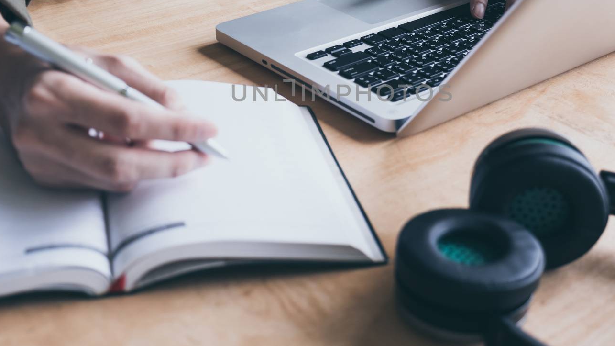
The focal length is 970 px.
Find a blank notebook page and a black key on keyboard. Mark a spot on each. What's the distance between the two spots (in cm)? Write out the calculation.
Blank notebook page: pixel (241, 182), depth ~ 62.1 cm
Black key on keyboard: pixel (432, 19), depth ~ 86.5 cm
Gap across the image ~ 19.0 cm
Depth gap = 86.5 - 62.1 = 24.4 cm
Straight-line distance = sqrt(gap across the image**2 + depth gap**2) = sqrt(19.0**2 + 24.4**2) = 30.9 cm
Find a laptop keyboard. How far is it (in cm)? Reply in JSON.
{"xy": [411, 51], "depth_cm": 79.2}
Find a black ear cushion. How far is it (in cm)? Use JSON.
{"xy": [459, 277], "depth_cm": 52.1}
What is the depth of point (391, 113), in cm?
71.1
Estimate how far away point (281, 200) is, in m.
0.611
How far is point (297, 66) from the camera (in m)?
0.773
